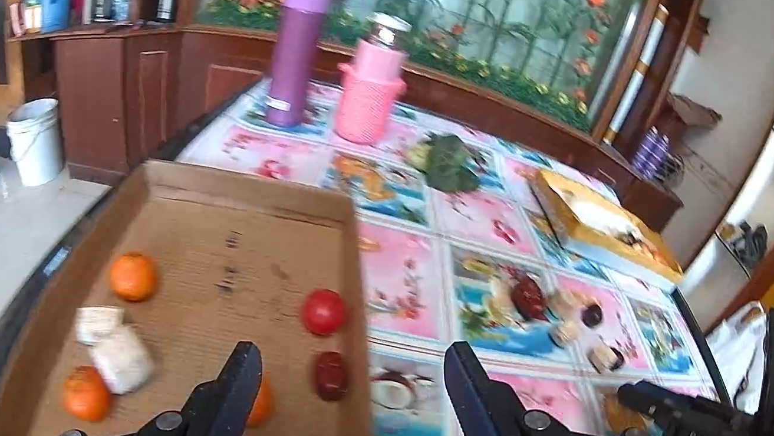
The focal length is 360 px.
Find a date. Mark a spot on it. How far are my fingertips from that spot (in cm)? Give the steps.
Where the fingertips would meet: pixel (353, 346), depth ≈ 13.1 cm
Date: pixel (330, 374), depth ≈ 21.1 cm
Forward = object depth - fingertip depth = 21.1 - 13.1 = 8.0 cm
Right of the fingertips ≈ -1.4 cm
Down from the fingertips ≈ 3.9 cm
Straight-line distance = √(forward² + right² + down²) = √(8.0² + (-1.4)² + 3.9²) = 9.0 cm
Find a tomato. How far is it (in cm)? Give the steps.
Position in the image: (323, 311)
Opposite edges: (306, 329), (339, 296)
Span in the image = √((339 - 306)² + (329 - 296)²) = 47 px
True span ≈ 3.2 cm
Depth = focal length × true span / span in the image = 360 × 3.2 / 47 = 24.5 cm
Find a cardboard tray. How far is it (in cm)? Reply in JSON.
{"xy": [262, 186], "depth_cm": 31.7}
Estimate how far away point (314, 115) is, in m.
0.557
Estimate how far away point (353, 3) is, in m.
1.143
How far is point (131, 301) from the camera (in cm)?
22.3
